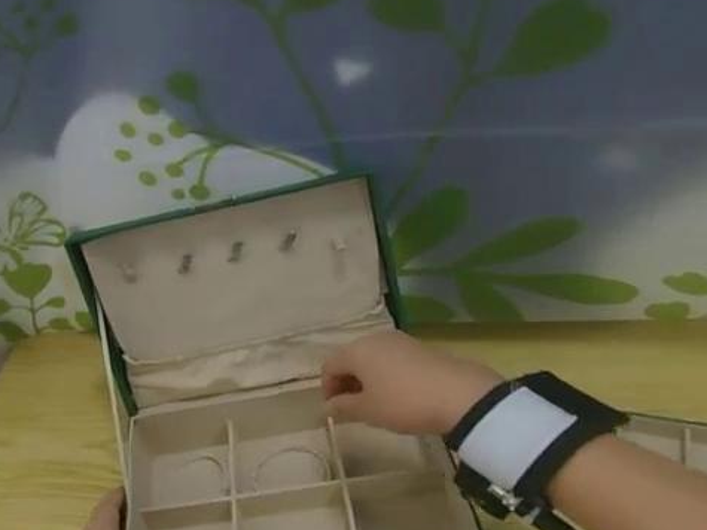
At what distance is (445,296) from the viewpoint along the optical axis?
0.64m

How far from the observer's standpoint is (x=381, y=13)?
0.48 metres

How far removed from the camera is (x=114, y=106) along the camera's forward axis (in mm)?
542

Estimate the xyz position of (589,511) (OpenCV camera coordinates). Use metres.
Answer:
(0.107, 0.127, 0.357)

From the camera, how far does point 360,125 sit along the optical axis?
54.4 centimetres

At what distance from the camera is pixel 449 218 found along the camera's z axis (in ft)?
1.94

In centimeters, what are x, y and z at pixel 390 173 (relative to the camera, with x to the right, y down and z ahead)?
(2.5, -7.3, 57.0)

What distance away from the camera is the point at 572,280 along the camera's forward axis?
61.7cm

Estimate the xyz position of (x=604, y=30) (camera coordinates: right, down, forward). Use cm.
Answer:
(14.1, -14.9, 47.7)

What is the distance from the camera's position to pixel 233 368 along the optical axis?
0.58 metres

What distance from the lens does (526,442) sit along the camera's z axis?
366 mm

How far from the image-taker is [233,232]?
55.2 centimetres
